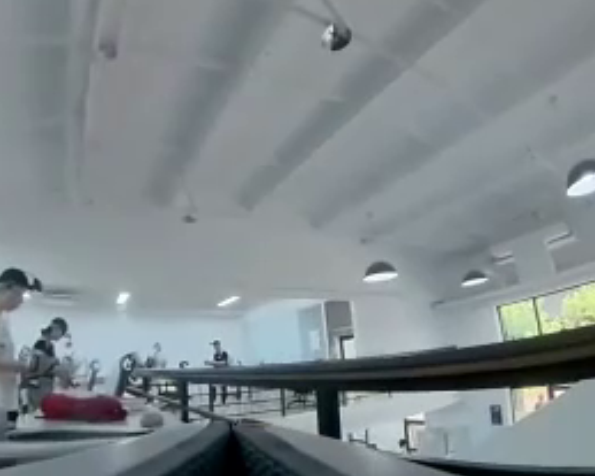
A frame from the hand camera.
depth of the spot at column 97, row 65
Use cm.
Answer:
233cm.
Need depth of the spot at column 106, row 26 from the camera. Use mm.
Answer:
Somewhere near 2060mm.
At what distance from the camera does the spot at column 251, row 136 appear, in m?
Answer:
Approximately 4.01m.
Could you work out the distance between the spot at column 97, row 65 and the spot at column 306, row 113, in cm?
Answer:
Looks like 230cm.
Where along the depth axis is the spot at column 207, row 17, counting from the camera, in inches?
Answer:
Maybe 97in.
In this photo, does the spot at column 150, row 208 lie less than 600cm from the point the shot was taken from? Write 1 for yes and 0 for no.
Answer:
1
